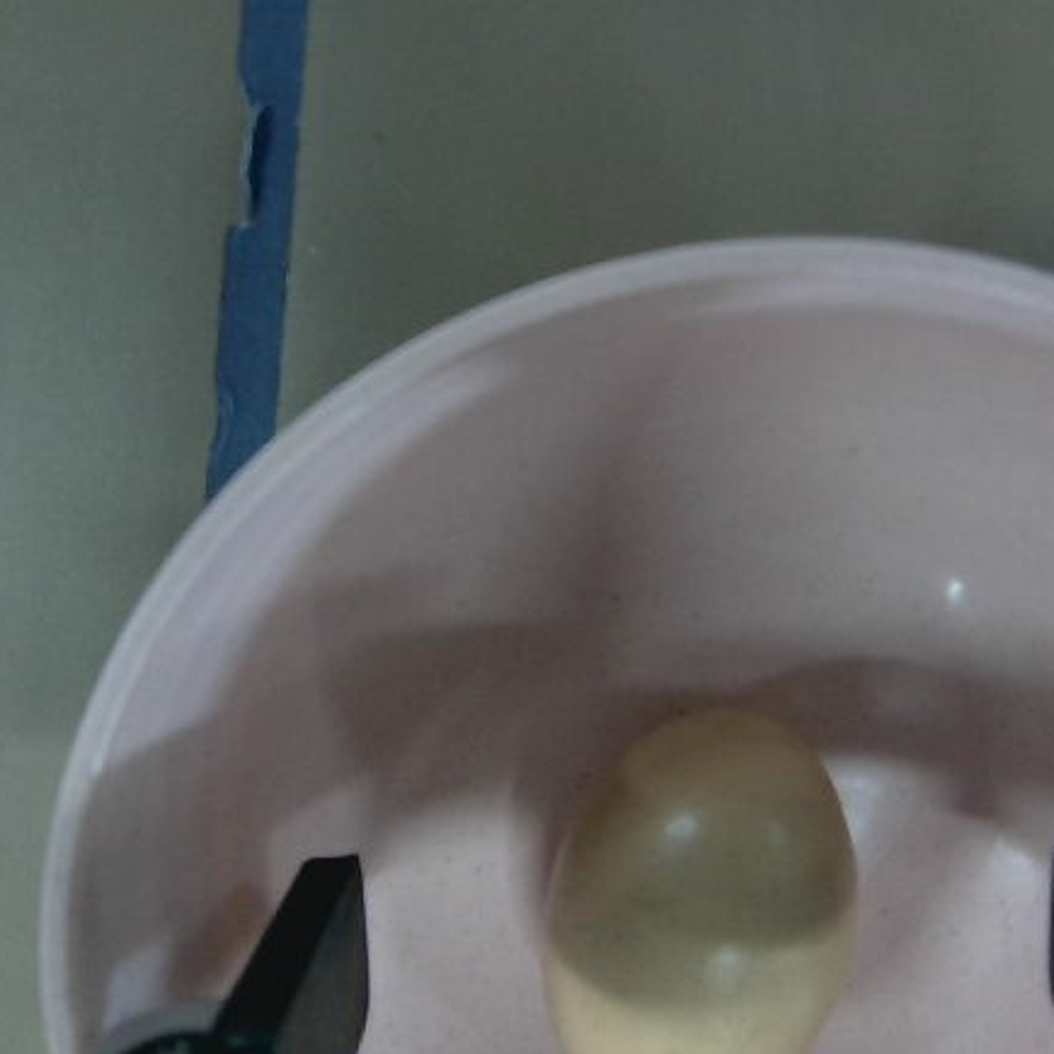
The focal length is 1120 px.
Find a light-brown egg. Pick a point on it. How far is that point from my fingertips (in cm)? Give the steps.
Where the fingertips would meet: at (699, 881), depth ≈ 16.0 cm
Light-brown egg: at (703, 873), depth ≈ 14.7 cm
Forward = object depth - fingertip depth = 14.7 - 16.0 = -1.3 cm
Right of the fingertips ≈ 0.0 cm
Down from the fingertips ≈ -0.6 cm
Straight-line distance = sqrt(forward^2 + right^2 + down^2) = sqrt((-1.3)^2 + 0.0^2 + (-0.6)^2) = 1.4 cm
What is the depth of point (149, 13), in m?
0.17
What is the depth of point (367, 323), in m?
0.17
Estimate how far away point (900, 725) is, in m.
0.17
